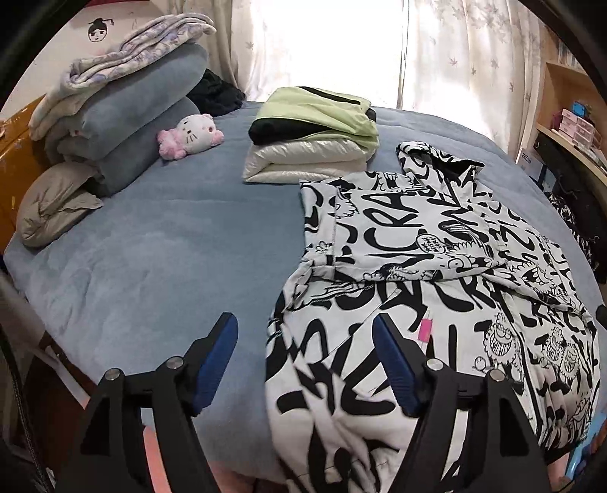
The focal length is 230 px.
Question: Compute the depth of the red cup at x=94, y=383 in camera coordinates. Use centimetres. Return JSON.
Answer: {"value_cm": null}

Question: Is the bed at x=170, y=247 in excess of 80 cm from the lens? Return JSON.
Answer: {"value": false}

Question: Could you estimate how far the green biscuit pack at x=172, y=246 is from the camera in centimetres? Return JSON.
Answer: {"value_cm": null}

